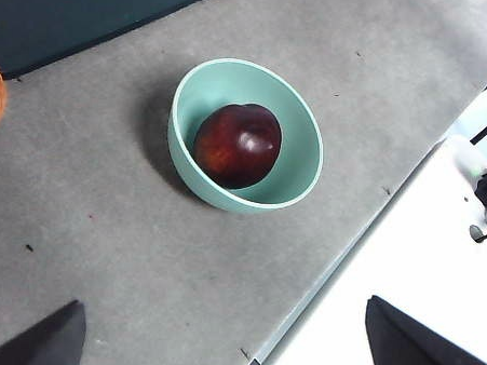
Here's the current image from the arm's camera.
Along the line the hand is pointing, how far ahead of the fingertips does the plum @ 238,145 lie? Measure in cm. Around 22.8 centimetres to go.
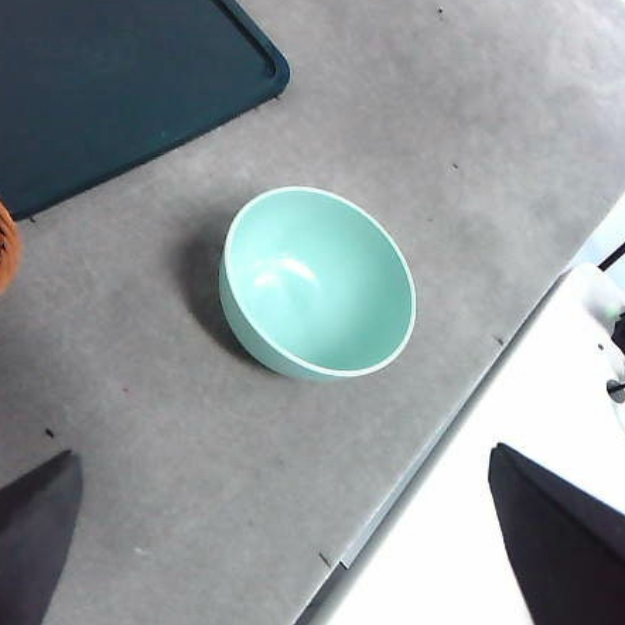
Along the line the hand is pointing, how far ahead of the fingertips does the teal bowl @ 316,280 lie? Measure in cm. Around 29.7 centimetres to go.
